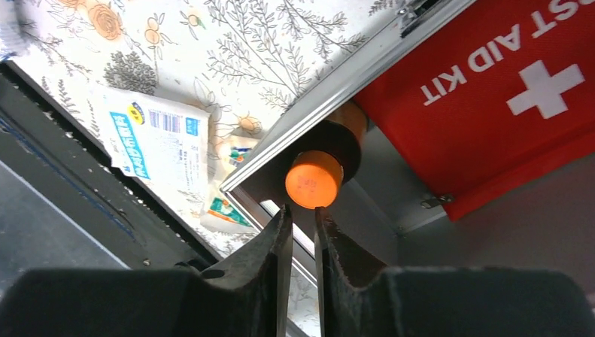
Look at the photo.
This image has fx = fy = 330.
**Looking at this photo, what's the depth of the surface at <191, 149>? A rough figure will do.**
Approximately 29 cm

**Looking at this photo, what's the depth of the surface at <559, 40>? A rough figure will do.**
Approximately 17 cm

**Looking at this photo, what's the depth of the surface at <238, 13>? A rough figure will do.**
Approximately 24 cm

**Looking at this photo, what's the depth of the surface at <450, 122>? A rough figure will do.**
Approximately 21 cm

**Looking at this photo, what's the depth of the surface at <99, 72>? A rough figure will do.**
Approximately 30 cm

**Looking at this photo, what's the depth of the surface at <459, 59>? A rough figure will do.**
Approximately 19 cm

